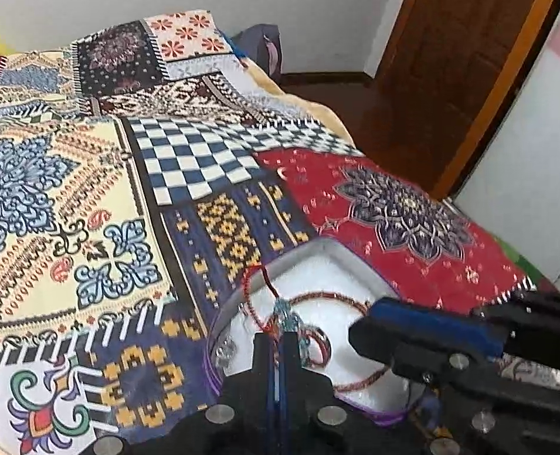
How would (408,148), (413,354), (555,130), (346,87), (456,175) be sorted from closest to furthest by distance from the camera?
(413,354)
(555,130)
(456,175)
(408,148)
(346,87)

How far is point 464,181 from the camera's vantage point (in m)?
1.143

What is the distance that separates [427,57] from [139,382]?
6.582 feet

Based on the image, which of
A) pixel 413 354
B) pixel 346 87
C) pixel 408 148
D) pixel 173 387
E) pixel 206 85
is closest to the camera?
pixel 413 354

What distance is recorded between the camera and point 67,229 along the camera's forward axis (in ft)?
0.644

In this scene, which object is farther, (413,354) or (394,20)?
(394,20)

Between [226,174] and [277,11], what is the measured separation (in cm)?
150.8

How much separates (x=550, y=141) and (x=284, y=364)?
44.48 inches

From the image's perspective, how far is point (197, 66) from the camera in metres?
0.548

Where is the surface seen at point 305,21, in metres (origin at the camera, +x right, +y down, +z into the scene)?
(0.123, -1.009, 1.558)

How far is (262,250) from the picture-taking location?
21.5 cm

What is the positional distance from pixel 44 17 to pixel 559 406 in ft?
4.628

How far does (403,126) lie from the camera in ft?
6.032

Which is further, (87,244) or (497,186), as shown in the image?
(497,186)

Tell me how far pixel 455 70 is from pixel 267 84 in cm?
145.3

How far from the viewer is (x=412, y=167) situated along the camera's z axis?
5.121 ft

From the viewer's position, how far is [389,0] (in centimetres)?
170.0

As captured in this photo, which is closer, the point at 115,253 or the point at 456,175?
the point at 115,253

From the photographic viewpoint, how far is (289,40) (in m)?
1.600

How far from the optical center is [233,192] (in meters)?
0.244

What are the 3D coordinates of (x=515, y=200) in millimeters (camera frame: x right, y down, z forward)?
(763, -102, 991)

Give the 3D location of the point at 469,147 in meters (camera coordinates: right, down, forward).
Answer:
(0.619, -0.272, 1.049)

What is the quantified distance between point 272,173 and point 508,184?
105.4cm
